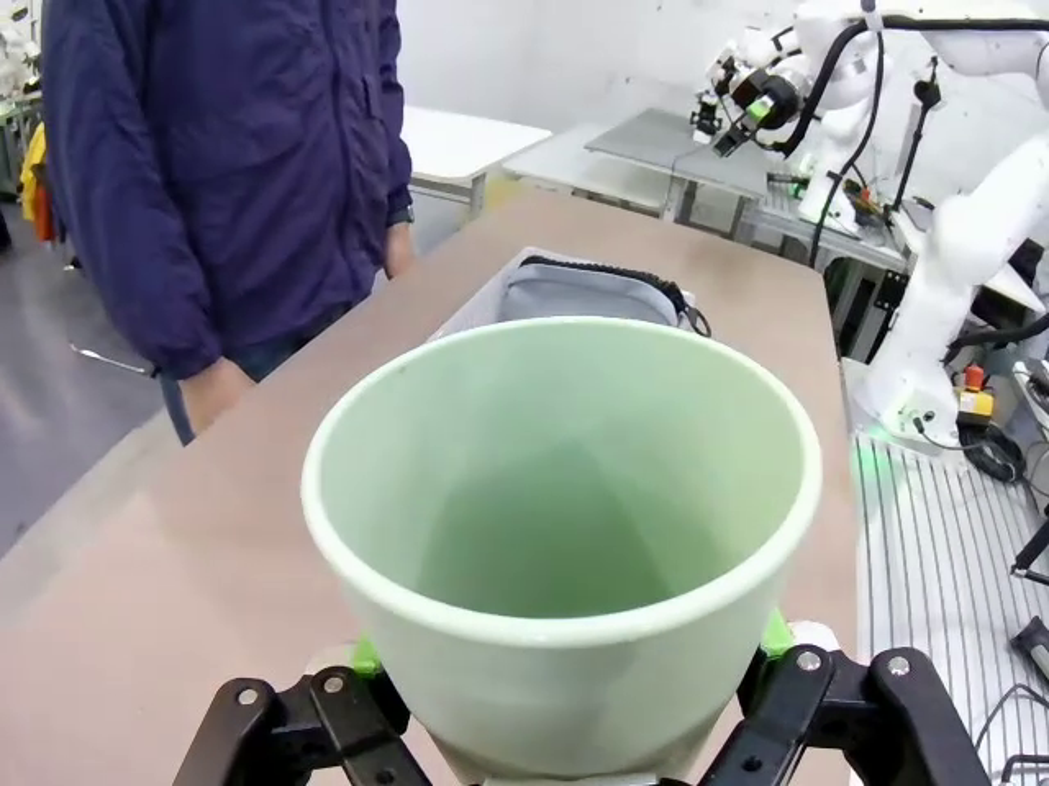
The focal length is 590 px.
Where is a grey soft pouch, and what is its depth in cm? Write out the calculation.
Pixel: (544, 287)
Edge pixels: (507, 287), (685, 301)
Span in pixels = sqrt((685 - 507)^2 + (301 - 287)^2) = 179 px
Real span: about 19.3 cm
Depth = focal length * real span / span in pixels = 590 * 19.3 / 179 = 63.6 cm
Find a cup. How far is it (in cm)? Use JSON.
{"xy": [559, 508], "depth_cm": 13.4}
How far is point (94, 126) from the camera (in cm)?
39.2
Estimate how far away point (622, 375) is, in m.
0.119
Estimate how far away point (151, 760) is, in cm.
27.0
